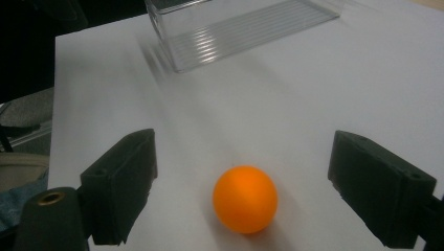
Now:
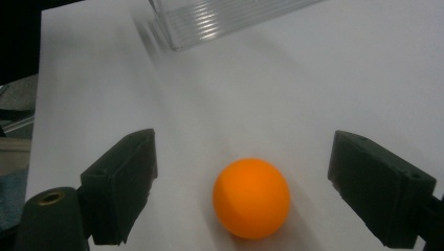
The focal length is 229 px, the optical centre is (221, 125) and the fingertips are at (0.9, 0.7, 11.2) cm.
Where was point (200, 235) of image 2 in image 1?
[201, 235]
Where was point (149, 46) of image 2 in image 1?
[154, 69]
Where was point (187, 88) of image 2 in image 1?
[189, 106]
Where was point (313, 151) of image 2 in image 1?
[303, 158]
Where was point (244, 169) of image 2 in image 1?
[240, 174]
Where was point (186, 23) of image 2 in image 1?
[188, 48]
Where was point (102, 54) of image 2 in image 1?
[111, 76]
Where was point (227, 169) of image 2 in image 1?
[225, 175]
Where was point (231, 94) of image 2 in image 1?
[228, 110]
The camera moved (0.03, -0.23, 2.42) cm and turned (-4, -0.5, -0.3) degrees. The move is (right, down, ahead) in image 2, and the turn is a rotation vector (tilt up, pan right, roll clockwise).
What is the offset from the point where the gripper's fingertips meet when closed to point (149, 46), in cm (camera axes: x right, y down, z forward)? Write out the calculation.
Match in image 1: (154, 69)
Lens distortion: small
Without the rotation = (154, 69) rotated by (4, 0.5, 0.3) degrees = (155, 52)
Shift in x = 155 - 149 = 6 px, too small to triangulate
Depth by eye ≈ 25.5 cm
Right of the camera = (x - centre x) * depth / focal length = (149 - 221) * 25.5 / 229 = -8.0 cm
Down from the camera = (y - centre y) * depth / focal length = (46 - 125) * 25.5 / 229 = -8.8 cm
From the fingertips = (right, down, depth) - fingertips = (-8.0, -8.8, 25.5) - (0.9, 0.7, 11.2) = (-8.9, -9.5, 14.3) cm
Between the fingers? no
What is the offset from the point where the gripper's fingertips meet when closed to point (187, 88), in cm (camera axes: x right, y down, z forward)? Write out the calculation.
Match in image 1: (189, 106)
Lens distortion: small
Without the rotation = (189, 106) rotated by (4, 0.5, 0.3) degrees = (191, 90)
Shift in x = 191 - 187 = 4 px, too small to triangulate
Depth by eye ≈ 20.8 cm
Right of the camera = (x - centre x) * depth / focal length = (187 - 221) * 20.8 / 229 = -3.1 cm
Down from the camera = (y - centre y) * depth / focal length = (88 - 125) * 20.8 / 229 = -3.4 cm
From the fingertips = (right, down, depth) - fingertips = (-3.1, -3.4, 20.8) - (0.9, 0.7, 11.2) = (-4.0, -4.1, 9.6) cm
Between the fingers? no
